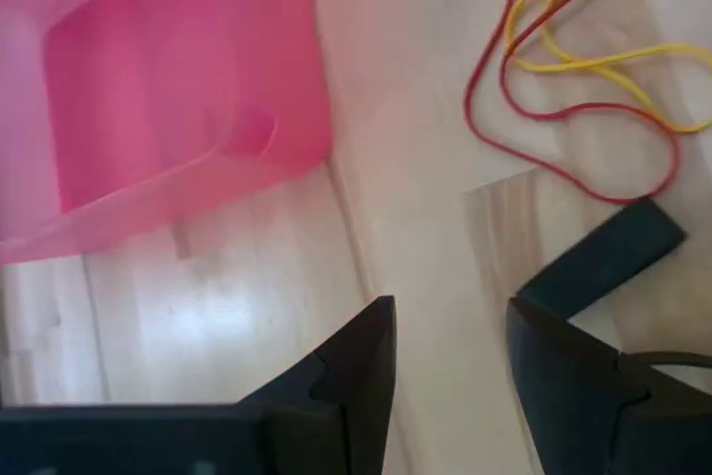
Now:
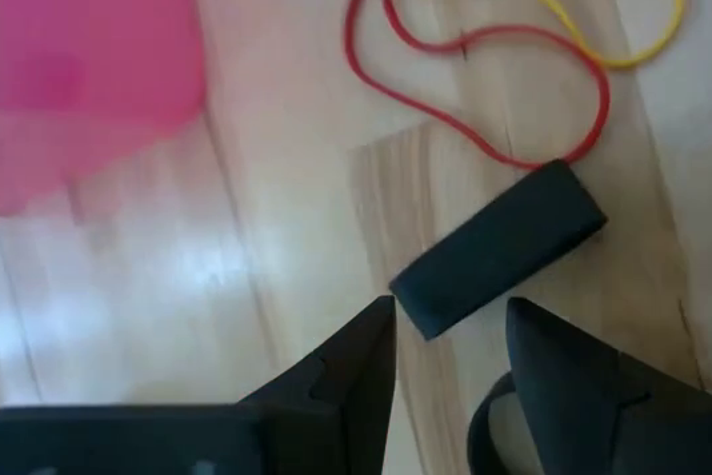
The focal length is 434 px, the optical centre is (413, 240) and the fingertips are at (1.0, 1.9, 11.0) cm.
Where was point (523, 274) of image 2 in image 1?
[622, 279]
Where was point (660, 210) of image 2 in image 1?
out of view
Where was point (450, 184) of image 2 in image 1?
[554, 217]
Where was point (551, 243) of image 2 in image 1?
[649, 255]
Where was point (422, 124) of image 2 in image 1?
[529, 172]
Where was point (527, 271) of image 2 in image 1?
[625, 277]
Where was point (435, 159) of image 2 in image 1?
[540, 198]
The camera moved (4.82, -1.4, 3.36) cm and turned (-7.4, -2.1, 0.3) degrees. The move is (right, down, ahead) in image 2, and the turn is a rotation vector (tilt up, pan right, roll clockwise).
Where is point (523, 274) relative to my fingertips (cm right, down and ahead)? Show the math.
Match in image 1: (622, 279)
Lens distortion: small
Without the rotation = (622, 279) rotated by (7.4, 2.1, -0.3) degrees = (641, 222)
Shift in x = 641 − 523 = 118 px
Pixels from centre = 641 − 413 = 228 px
Depth = (focal length × move right − pixels from centre × move ahead) ÷ shift = (434 × 4.82 − 228 × 3.36) ÷ 118 = (2091.88 − 766.08) ÷ 118 = 1325.8 ÷ 118 = 11.2 cm
Right of the camera = (x − centre x) × depth ÷ focal length = (523 − 413) × 11.2 ÷ 434 = 2.8 cm
Down from the camera = (y − centre y) × depth ÷ focal length = (274 − 240) × 11.2 ÷ 434 = 0.9 cm
From the fingertips = (right, down, depth) − fingertips = (2.8, 0.9, 11.2) − (1.0, 1.9, 11.0) = (1.8, -1.0, 0.2) cm
Would the fingertips close on that exact spot? maybe
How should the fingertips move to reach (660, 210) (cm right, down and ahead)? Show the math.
Match in image 1: out of view, so can't triangulate
Depth by eye ≈ 10.2 cm
Right of the camera = (x − centre x) × depth ÷ focal length = (660 − 413) × 10.2 ÷ 434 = 5.8 cm
Down from the camera = (y − centre y) × depth ÷ focal length = (210 − 240) × 10.2 ÷ 434 = -0.7 cm
From the fingertips = (right, down, depth) − fingertips = (5.8, -0.7, 10.2) − (1.0, 1.9, 11.0) = (4.8, -2.6, -0.8) cm
Would the fingertips close on that exact spot? no
